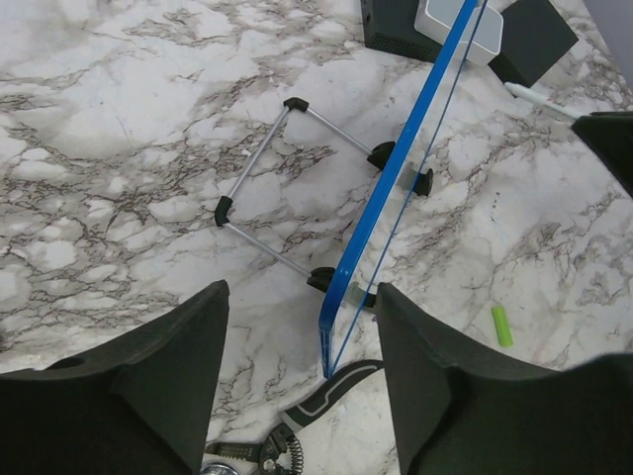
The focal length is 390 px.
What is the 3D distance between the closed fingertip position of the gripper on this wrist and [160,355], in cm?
6.9

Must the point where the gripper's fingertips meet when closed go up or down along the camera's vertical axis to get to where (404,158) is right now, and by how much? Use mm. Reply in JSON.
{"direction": "up", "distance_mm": 51}

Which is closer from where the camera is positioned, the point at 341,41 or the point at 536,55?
the point at 341,41

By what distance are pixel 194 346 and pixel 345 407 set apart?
256 millimetres

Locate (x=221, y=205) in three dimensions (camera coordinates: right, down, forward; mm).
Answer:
(-83, -31, 327)

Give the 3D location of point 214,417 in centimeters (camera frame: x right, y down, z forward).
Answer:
(-8.1, 13.4, 29.5)

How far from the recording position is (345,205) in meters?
0.380

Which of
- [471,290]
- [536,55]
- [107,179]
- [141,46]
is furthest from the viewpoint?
[536,55]

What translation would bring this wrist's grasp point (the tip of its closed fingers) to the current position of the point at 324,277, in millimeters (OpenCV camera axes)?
(11, 12, 190)

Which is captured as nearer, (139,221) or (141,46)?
(139,221)

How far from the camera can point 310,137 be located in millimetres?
385

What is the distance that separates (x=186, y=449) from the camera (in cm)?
10.3

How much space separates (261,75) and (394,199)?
181 millimetres

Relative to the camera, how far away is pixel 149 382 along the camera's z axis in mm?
81

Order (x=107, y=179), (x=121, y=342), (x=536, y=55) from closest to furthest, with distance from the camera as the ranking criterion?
(x=121, y=342) < (x=107, y=179) < (x=536, y=55)

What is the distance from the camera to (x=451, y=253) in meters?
0.411

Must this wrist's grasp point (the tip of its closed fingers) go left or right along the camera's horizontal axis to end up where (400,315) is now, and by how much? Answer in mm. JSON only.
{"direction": "right", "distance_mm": 29}

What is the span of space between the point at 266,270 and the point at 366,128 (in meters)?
0.190

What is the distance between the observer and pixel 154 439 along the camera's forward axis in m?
0.083

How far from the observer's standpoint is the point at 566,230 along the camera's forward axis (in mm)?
483

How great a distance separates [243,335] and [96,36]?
0.949ft

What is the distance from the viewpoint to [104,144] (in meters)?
0.315

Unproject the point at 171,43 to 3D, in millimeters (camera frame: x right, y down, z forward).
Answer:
(-138, -186, 358)

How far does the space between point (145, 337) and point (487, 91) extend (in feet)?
1.718

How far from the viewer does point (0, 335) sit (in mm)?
261

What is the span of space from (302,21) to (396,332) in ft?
1.332

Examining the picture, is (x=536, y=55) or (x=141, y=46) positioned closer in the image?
(x=141, y=46)
